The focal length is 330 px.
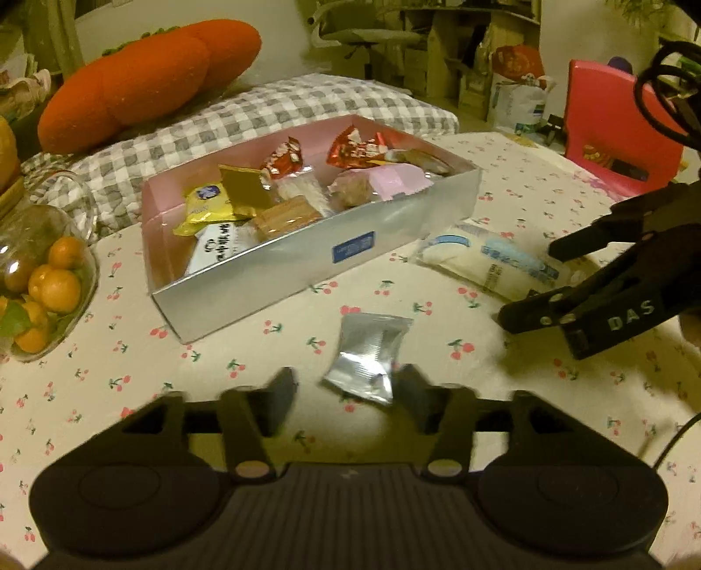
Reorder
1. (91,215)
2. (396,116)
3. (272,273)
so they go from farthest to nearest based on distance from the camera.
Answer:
(396,116) > (91,215) > (272,273)

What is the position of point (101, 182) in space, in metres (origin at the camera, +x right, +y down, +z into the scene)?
(-0.263, -0.123, 0.258)

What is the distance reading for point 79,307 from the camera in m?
0.20

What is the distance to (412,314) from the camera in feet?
0.63

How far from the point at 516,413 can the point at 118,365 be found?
0.731ft

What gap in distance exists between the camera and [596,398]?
13.9cm

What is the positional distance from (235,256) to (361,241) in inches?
3.24

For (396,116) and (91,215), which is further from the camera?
(396,116)

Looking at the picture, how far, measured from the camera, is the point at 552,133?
1266mm

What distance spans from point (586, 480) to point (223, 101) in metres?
0.49

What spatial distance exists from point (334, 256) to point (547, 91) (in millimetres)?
1737

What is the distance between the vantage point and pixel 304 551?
38 millimetres

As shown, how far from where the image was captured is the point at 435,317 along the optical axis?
0.19 meters

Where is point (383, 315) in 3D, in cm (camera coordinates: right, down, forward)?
(2.1, 1.1, 19.3)

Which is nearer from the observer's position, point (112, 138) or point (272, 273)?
point (272, 273)

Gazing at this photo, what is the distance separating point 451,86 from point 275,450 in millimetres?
2501

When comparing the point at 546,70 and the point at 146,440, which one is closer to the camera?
the point at 146,440

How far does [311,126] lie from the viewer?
333 mm

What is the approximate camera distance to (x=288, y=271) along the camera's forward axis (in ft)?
0.64

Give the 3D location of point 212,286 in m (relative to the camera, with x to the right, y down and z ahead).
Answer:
(-0.075, -0.006, 0.170)

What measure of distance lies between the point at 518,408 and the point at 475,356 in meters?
0.09

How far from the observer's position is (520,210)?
27.3 cm

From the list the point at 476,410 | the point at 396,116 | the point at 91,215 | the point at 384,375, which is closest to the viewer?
the point at 476,410
